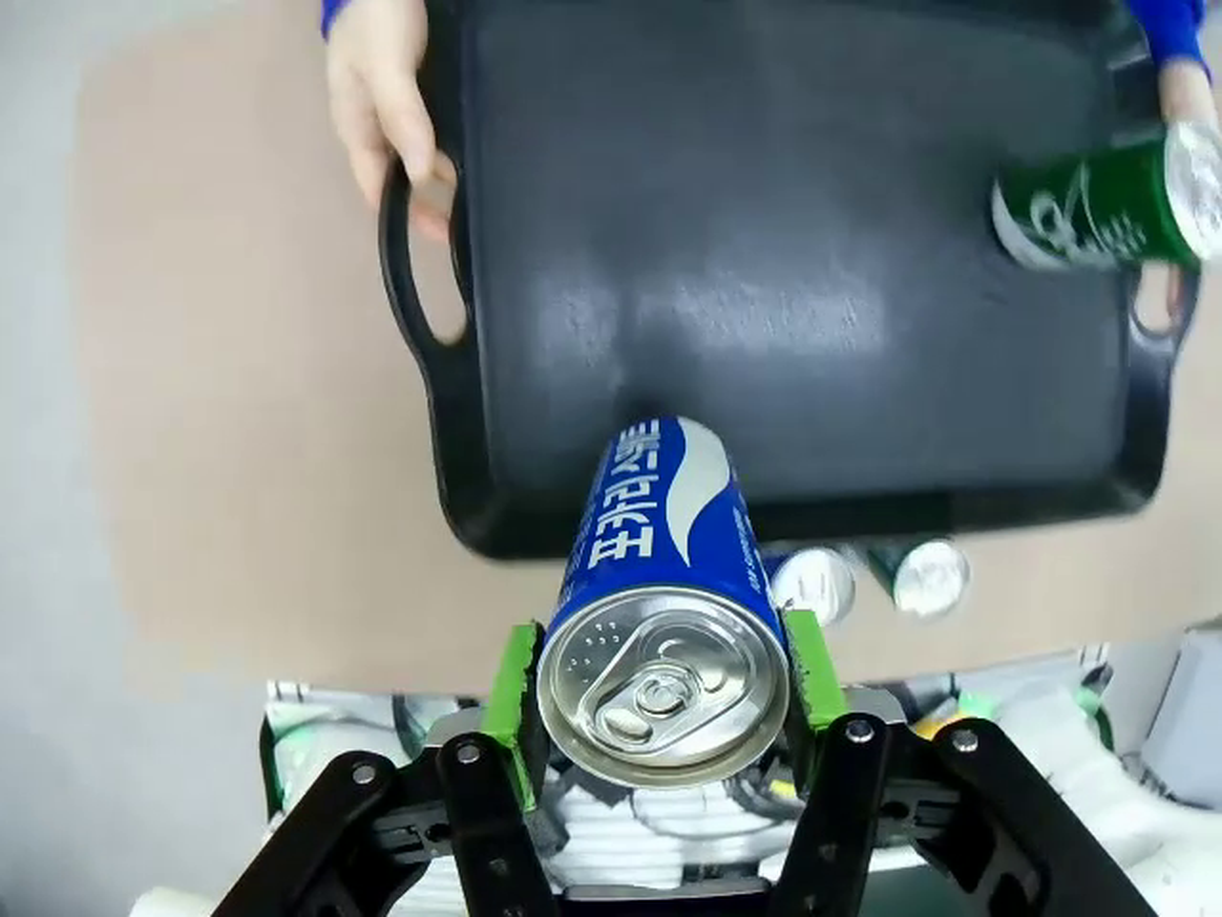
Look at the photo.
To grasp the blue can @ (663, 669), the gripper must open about 41 mm.
